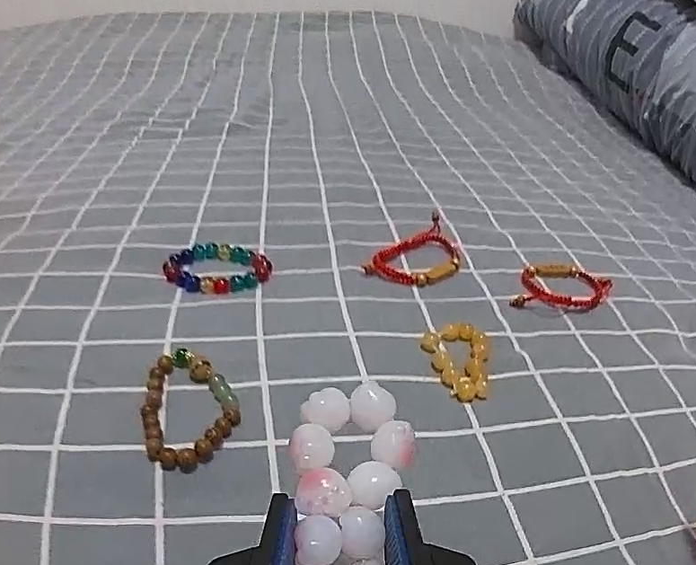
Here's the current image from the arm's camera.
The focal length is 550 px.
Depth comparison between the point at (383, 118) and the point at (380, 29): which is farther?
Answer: The point at (380, 29)
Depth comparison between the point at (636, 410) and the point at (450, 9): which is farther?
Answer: The point at (450, 9)
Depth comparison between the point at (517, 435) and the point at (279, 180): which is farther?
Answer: The point at (279, 180)
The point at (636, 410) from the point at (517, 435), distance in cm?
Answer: 8.6 cm
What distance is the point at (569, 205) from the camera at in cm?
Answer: 54.1 cm
